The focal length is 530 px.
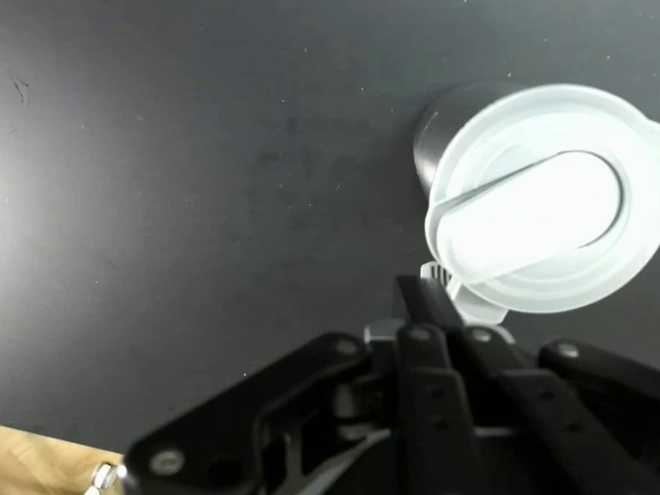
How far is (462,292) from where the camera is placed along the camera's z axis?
0.212 metres

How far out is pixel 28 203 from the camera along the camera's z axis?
503 mm

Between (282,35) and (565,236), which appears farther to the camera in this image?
(282,35)

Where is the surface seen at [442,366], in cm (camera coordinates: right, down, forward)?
(2.3, 2.5, 11.1)

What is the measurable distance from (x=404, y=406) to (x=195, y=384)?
477mm

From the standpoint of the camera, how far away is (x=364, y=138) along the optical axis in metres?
0.440

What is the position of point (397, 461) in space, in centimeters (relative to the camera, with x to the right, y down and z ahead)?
(1.1, 3.6, 8.8)

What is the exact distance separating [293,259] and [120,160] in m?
0.178

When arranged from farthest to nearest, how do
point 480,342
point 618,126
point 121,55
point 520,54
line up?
point 121,55 > point 520,54 > point 618,126 > point 480,342

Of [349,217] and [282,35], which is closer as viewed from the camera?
[282,35]

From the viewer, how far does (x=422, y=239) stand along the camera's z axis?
1.504 feet

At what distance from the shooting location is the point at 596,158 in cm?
19.0

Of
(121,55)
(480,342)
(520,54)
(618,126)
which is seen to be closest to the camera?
(480,342)

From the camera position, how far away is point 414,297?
0.152 metres

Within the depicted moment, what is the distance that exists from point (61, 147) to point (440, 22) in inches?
13.59

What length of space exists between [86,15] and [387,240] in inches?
12.42

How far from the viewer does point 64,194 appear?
495 mm

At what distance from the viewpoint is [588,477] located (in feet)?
0.247

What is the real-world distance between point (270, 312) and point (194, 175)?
0.469 feet

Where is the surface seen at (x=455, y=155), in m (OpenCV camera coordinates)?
(0.047, -0.034, 0.201)

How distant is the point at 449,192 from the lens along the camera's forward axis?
0.207 metres

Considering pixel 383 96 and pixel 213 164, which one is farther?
pixel 213 164

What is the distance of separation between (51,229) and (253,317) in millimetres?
212
